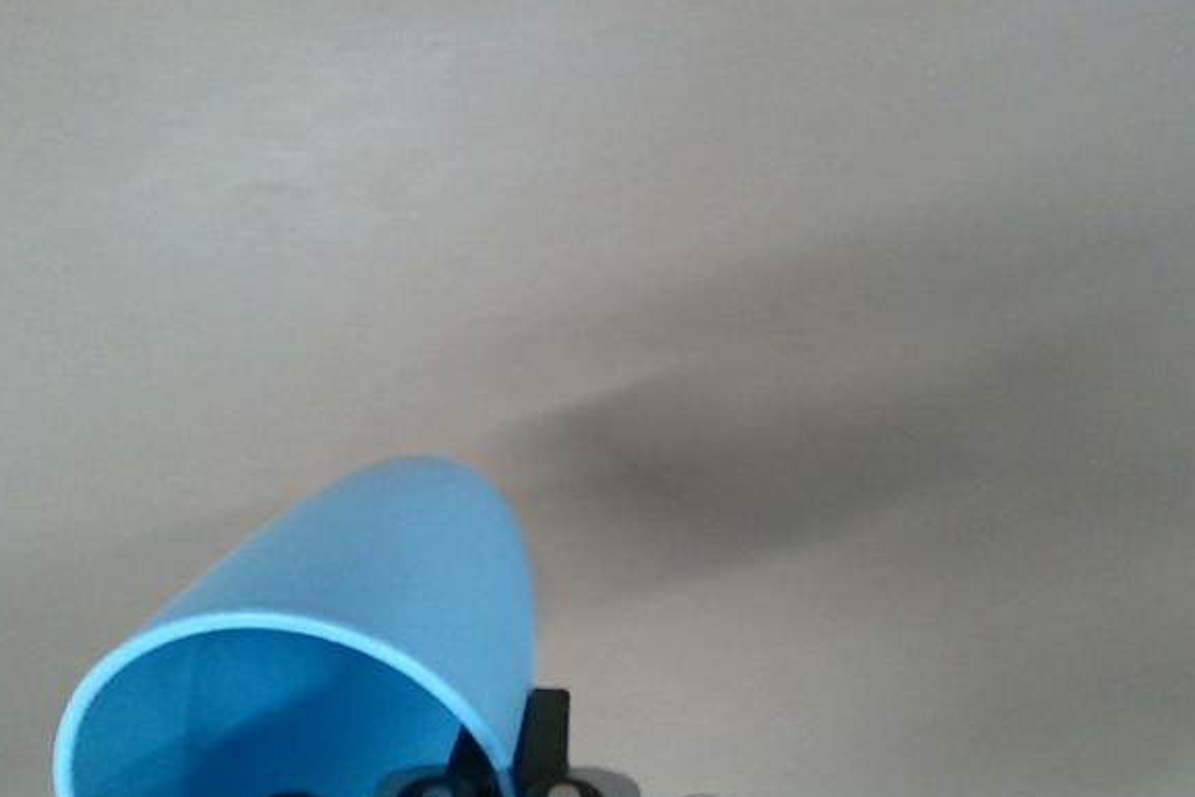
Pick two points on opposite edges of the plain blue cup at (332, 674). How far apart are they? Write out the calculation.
Physical span ≈ 6.5 cm
Edges: (116, 649), (524, 697)
Apparent span = √((524 - 116)² + (697 - 649)²) = 411 px
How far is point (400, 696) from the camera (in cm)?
20.4
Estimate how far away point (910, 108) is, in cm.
31.8
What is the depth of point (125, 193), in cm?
33.9
